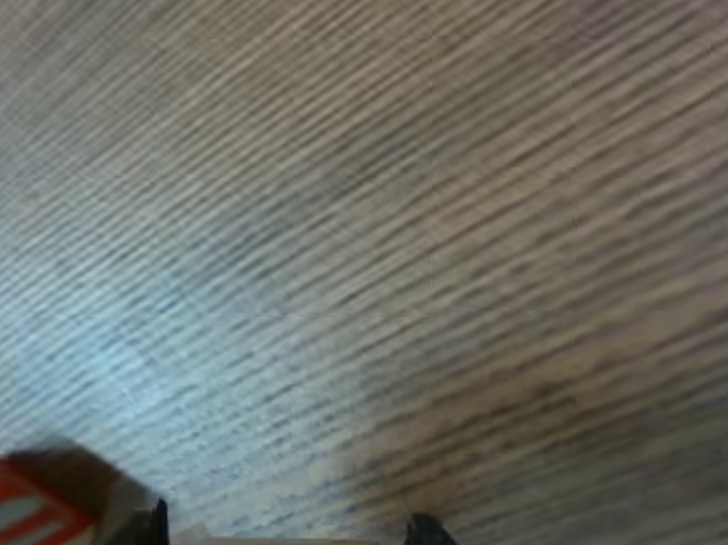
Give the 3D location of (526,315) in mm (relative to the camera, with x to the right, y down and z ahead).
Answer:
(26, 7, 118)

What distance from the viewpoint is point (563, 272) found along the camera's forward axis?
116mm

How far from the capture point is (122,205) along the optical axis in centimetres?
13.9

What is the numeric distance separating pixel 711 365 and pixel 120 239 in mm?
107

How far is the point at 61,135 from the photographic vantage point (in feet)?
0.470

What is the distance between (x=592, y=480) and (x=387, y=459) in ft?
0.110

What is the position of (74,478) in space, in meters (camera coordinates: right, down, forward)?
(-0.063, 0.045, 0.146)

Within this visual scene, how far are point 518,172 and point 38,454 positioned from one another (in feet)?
0.381

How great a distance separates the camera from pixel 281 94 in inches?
5.07

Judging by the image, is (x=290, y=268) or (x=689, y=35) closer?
(x=689, y=35)

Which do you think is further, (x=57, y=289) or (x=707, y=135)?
(x=57, y=289)

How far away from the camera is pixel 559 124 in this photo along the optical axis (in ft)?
0.378

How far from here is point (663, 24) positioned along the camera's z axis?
4.34 inches

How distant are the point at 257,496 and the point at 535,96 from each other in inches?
3.43

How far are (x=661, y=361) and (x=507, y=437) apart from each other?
0.027 m

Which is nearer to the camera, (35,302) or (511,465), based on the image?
(511,465)

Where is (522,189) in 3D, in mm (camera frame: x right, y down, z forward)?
(25, -13, 117)

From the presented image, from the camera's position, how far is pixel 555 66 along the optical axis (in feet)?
0.377

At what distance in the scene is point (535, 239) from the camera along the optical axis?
117 millimetres

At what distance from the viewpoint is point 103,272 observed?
14.2 cm

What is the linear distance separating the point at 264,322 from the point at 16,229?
0.063 metres
